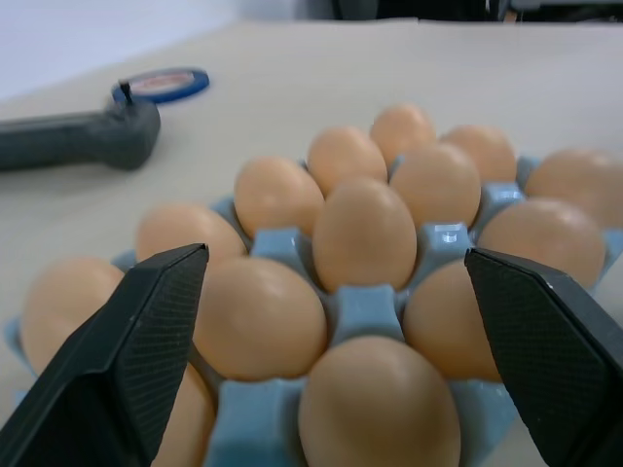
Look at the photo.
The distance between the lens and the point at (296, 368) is 11.7 centimetres.
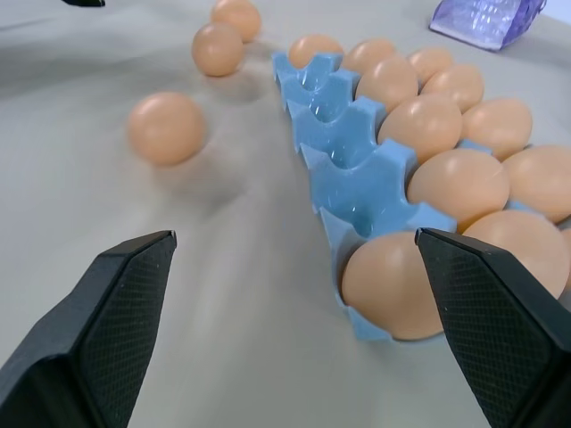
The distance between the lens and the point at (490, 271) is 7.0 centimetres.
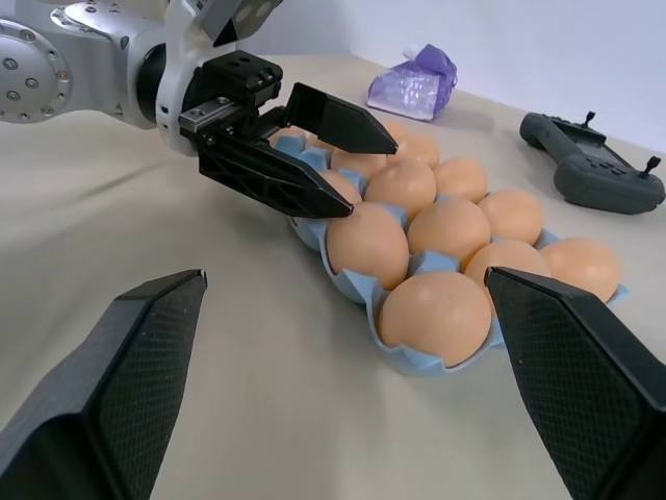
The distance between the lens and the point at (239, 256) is 24.4 centimetres.
